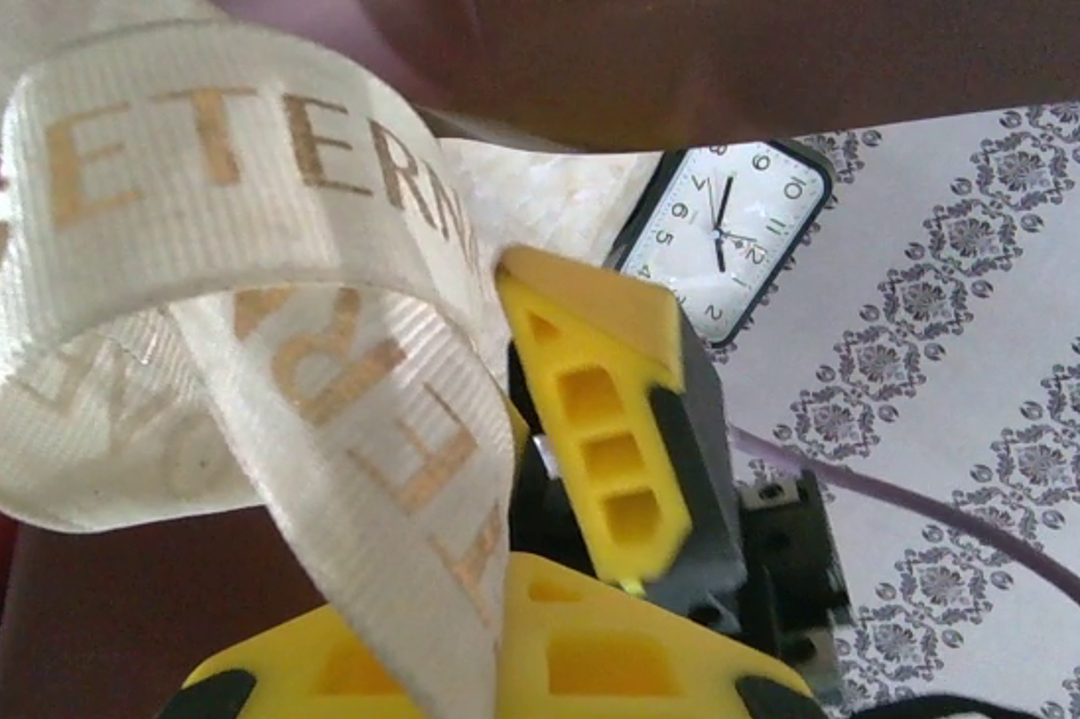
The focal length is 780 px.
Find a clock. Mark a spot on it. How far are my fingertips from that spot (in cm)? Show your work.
Where the fingertips would meet: pixel (496, 591), depth ≈ 9.4 cm
Clock: pixel (724, 213), depth ≈ 51.6 cm
Forward = object depth - fingertip depth = 51.6 - 9.4 = 42.2 cm
Right of the fingertips ≈ 15.6 cm
Down from the fingertips ≈ -9.7 cm
Distance = √(forward² + right² + down²) = √(42.2² + 15.6² + (-9.7)²) = 46.0 cm
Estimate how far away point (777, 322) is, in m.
0.647
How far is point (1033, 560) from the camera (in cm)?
58.0
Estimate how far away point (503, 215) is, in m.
0.354
